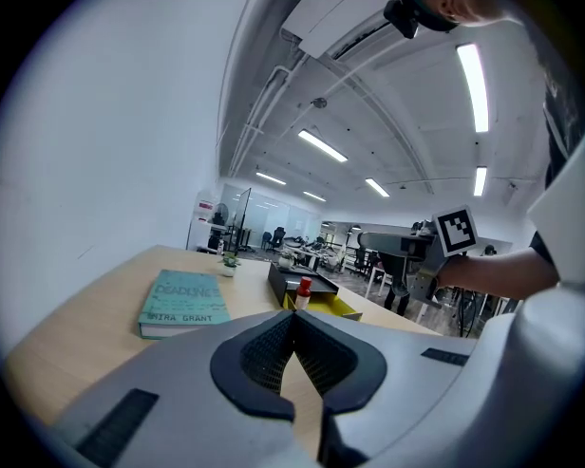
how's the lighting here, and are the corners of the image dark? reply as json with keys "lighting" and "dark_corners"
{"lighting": "bright, from ceiling strip lights", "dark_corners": true}

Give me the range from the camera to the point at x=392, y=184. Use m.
Approx. 4.38 m.

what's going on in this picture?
a wide-angle view past a dark two-fingered gripper shows a wooden table with a teal book, a little plant, a red and white bottle-like item and a black and yellow tray, with a person's arm on the right and an office behind.

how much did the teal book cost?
there's no way to tell the book's price from this photo.

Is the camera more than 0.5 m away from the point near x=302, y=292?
No.

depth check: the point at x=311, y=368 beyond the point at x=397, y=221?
No.

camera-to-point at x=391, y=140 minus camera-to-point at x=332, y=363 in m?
Approx. 2.53 m.

